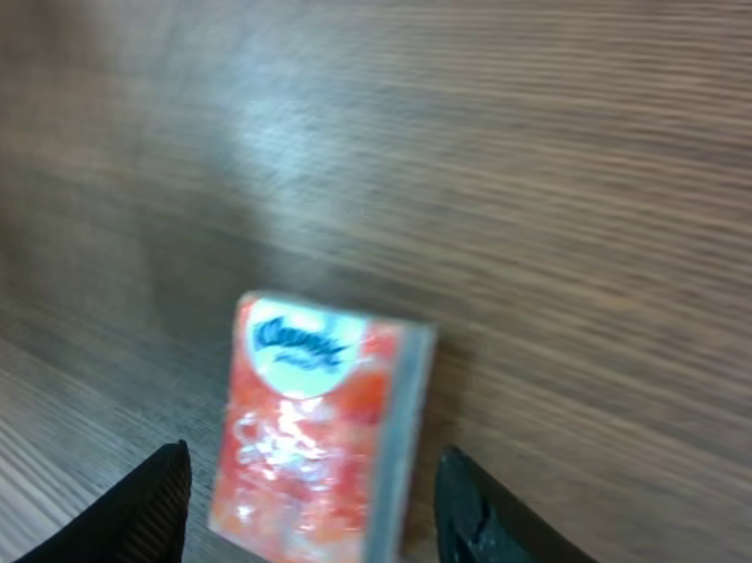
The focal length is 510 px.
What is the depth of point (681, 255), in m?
0.13
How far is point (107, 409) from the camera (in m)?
0.21
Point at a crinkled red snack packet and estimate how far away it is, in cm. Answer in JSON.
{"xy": [328, 362], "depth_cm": 13.5}
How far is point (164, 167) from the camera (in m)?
0.21
